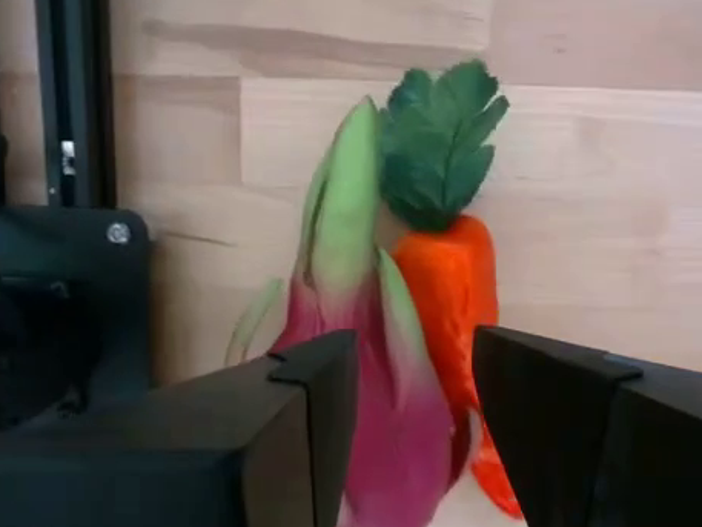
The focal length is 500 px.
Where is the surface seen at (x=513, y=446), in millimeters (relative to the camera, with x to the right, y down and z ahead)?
(29, 33, 88)

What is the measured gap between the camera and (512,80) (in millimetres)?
209

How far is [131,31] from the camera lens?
0.724ft

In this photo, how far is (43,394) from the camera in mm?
197

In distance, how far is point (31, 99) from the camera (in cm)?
22.2

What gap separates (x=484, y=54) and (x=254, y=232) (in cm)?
12.8

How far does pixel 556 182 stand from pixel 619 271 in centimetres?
5.0

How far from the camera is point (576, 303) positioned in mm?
225

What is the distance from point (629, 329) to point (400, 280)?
0.127m

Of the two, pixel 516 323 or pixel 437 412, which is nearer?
pixel 437 412

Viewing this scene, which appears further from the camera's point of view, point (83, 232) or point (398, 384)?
point (83, 232)

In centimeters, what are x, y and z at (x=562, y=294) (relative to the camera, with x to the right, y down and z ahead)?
(9.7, 1.4, 22.5)

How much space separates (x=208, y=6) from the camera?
215 millimetres

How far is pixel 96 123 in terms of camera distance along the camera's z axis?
0.708 ft

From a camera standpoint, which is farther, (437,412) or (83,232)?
(83,232)

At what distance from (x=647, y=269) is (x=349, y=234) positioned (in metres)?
0.144

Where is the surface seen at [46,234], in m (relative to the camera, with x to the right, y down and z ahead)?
(-0.127, -0.012, 0.211)

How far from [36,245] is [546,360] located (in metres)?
0.213

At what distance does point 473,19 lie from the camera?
206mm

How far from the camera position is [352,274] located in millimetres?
166

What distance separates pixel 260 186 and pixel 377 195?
0.080 metres
